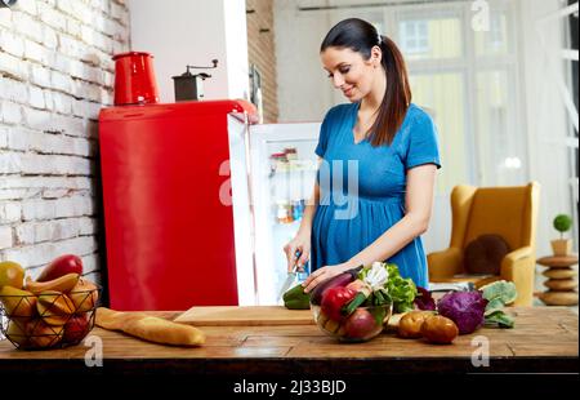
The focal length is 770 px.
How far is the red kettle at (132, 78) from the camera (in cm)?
295.5
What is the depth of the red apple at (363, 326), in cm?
135.0
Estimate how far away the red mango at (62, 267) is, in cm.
154.8
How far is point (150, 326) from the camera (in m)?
1.490
